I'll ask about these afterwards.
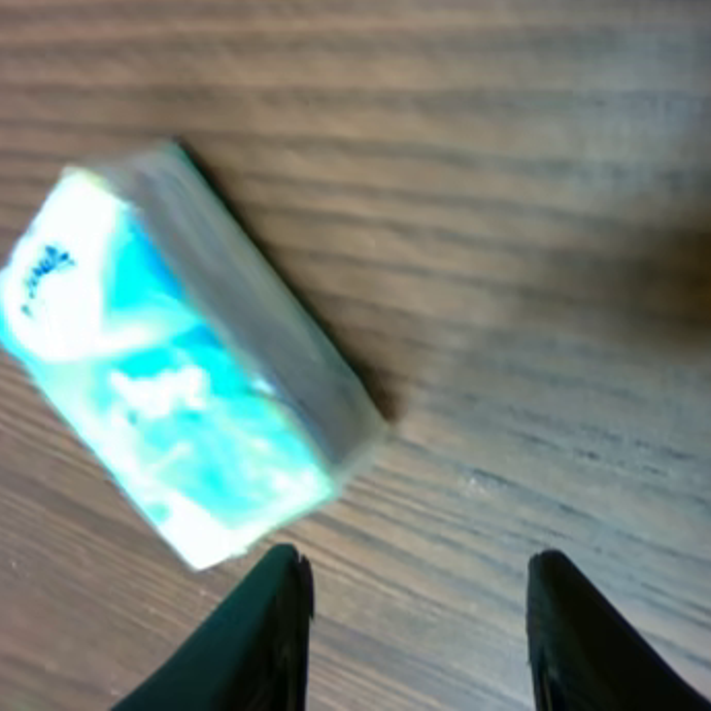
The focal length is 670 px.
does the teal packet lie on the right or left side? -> left
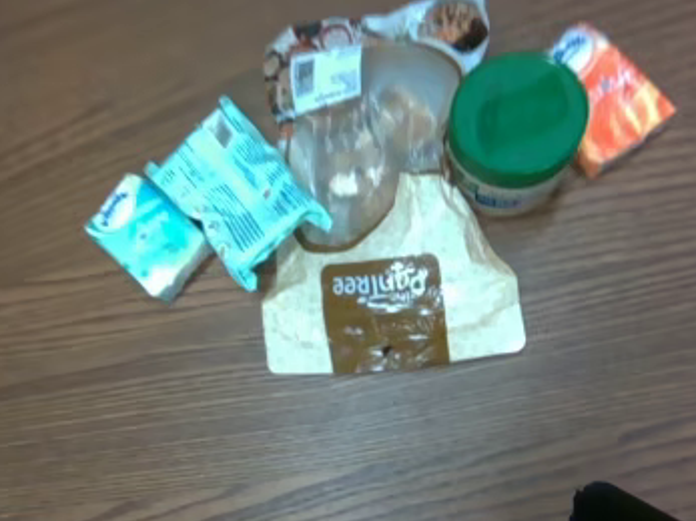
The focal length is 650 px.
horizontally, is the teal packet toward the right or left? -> left
